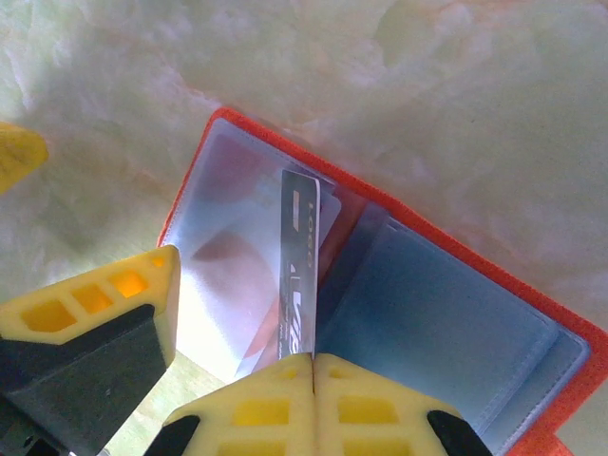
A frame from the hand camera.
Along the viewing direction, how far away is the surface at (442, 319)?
Around 4.9 inches.

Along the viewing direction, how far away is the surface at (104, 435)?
Around 4.5 inches.

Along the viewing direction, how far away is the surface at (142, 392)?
Around 4.8 inches.

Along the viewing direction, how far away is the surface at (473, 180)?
Around 4.6 inches.

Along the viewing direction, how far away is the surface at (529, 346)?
Around 4.6 inches.

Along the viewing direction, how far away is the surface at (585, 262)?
Around 4.3 inches.

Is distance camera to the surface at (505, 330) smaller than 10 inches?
Yes.

